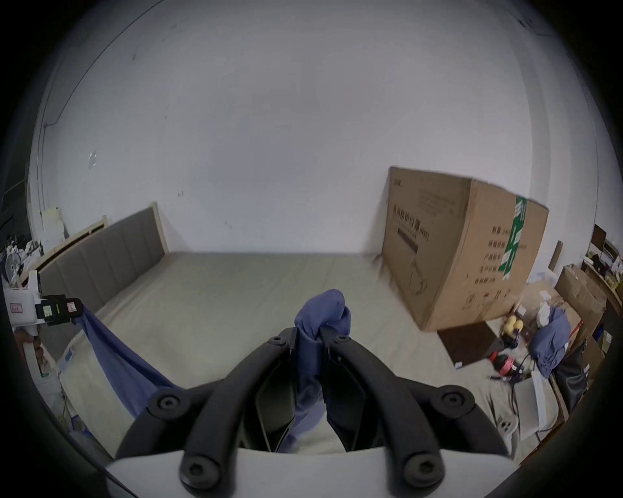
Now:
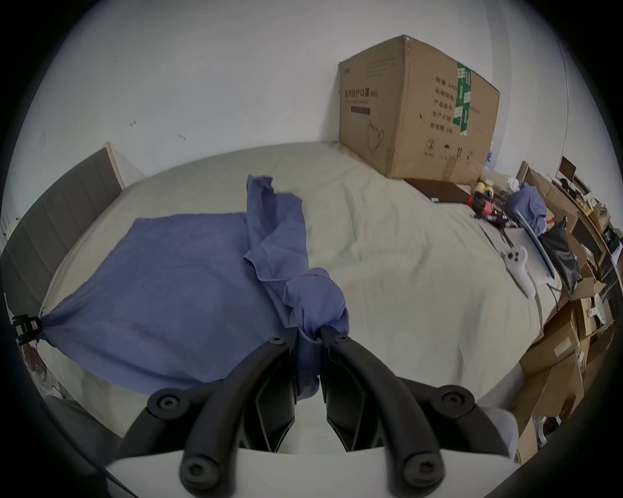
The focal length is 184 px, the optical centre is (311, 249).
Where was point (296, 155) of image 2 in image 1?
[338, 282]
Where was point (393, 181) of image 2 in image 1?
[425, 335]
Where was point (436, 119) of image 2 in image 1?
[482, 273]
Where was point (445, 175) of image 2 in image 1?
[479, 317]
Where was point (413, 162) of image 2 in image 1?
[449, 316]
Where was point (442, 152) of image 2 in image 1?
[480, 302]
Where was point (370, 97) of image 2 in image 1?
[419, 234]
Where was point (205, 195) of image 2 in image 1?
[246, 330]
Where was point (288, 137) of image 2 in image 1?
[332, 245]
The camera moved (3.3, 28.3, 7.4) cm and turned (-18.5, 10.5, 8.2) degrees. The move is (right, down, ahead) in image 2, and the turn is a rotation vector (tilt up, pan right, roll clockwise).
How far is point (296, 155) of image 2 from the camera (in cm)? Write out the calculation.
Match in image 1: (338, 282)
Lens distortion: too large to triangulate
Estimated depth ≈ 72.3 cm
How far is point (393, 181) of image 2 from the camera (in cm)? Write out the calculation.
Match in image 1: (425, 335)
Lens distortion: too large to triangulate
Estimated depth ≈ 53.5 cm
